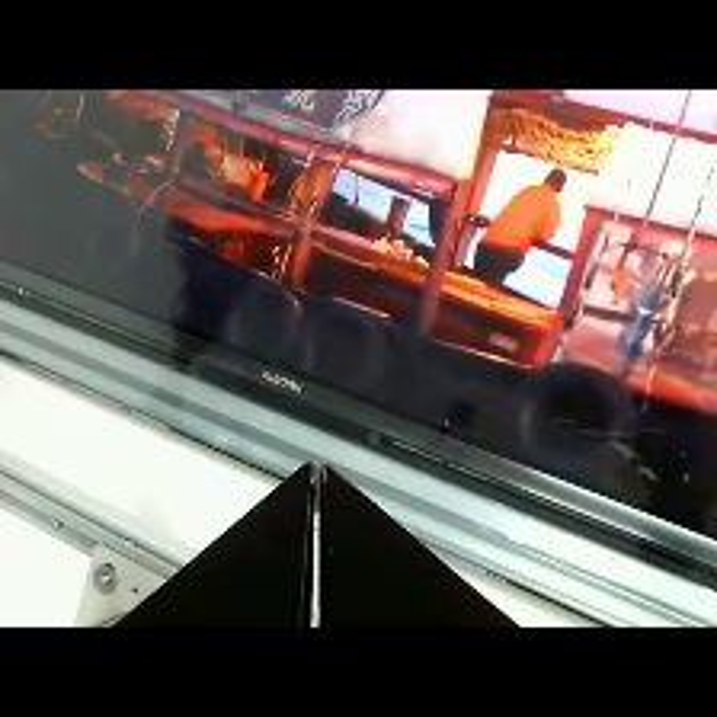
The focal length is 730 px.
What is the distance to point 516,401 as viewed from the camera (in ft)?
1.322

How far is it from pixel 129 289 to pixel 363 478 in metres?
0.212

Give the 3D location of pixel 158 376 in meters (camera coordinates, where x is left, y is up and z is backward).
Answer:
(0.105, 0.015, -0.508)

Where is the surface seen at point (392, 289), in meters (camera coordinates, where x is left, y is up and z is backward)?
(-0.047, 0.063, -0.426)

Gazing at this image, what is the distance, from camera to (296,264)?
0.452m

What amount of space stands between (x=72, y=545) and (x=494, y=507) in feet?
1.022

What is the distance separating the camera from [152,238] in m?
0.499

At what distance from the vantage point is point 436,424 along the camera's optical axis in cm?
42.5

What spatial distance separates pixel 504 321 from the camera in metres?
0.399

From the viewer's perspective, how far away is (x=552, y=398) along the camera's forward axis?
0.395 metres

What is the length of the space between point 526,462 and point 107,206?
32.9 cm

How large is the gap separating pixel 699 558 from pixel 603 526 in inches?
1.84

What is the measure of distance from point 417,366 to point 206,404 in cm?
15.0

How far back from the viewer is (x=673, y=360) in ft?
1.205

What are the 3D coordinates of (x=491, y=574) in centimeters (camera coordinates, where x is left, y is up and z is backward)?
(-10.4, -10.1, -42.1)

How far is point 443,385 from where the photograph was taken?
42.0cm

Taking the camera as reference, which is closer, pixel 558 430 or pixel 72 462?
pixel 558 430

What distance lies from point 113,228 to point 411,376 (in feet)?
0.780

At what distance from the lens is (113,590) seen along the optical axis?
1.710 feet
